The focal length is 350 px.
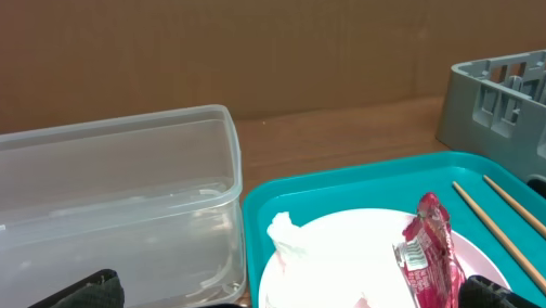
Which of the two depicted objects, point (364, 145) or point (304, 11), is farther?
point (304, 11)

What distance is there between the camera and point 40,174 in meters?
0.39

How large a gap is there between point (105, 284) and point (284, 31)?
1.722 feet

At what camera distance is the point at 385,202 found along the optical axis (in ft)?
1.25

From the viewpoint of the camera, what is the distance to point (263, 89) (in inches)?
23.63

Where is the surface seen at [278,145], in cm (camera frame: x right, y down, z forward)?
(1.0, -1.2, 52.4)

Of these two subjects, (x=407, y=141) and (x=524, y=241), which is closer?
(x=524, y=241)

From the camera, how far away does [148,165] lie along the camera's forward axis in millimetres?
408

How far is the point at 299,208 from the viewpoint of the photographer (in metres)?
0.39

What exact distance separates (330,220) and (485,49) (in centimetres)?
49.2

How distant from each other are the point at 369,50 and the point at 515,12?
0.854 ft

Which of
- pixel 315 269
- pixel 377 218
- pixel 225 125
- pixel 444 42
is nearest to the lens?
pixel 315 269

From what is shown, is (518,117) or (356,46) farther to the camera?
(356,46)

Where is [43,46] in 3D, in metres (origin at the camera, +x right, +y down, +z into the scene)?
(-0.335, -0.158, 0.536)

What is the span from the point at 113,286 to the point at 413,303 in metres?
0.24

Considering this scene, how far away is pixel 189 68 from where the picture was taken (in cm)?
57.2

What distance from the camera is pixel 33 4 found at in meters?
0.51

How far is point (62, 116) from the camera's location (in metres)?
0.59

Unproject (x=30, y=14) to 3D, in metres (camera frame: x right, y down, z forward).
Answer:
(-0.340, -0.196, 0.516)

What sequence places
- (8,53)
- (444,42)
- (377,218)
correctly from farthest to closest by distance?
(444,42)
(8,53)
(377,218)

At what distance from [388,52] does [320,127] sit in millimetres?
178

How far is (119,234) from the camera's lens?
0.797ft

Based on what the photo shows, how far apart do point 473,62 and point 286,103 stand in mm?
294
